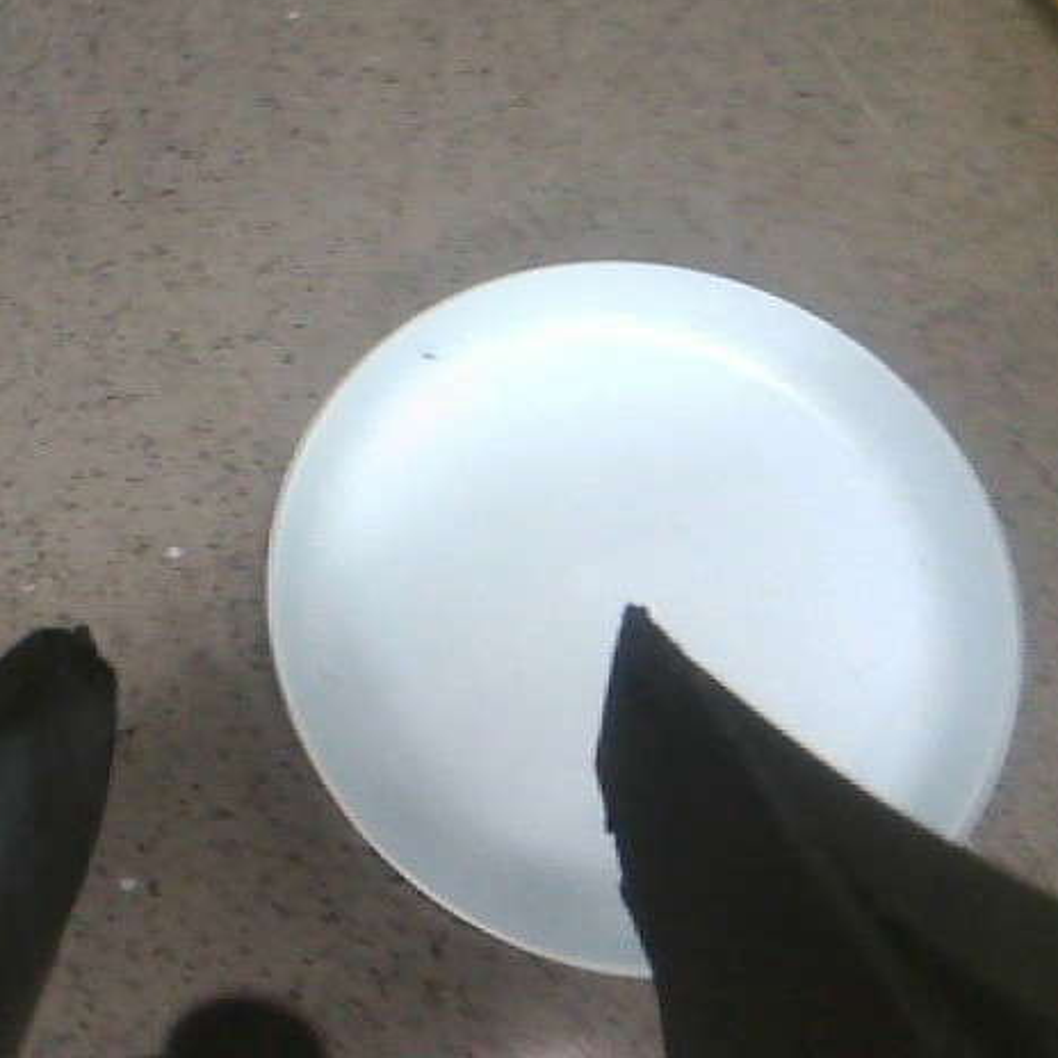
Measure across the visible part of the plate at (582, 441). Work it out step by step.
Real size ≈ 18.6 cm
Edge pixels: (303, 744), (960, 454)
Apparent size = √((960 - 303)² + (744 - 454)²) = 718 px
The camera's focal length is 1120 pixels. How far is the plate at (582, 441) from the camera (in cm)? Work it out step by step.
Distance from the camera = focal length · real size / apparent size = 1120 · 18.6 / 718 = 29.0 cm
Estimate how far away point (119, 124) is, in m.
0.349
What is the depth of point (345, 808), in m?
0.249
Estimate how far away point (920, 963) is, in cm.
6.8
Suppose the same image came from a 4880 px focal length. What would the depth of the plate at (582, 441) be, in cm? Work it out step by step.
Distance from the camera = focal length · real size / apparent size = 4880 · 18.6 / 718 = 126.4 cm
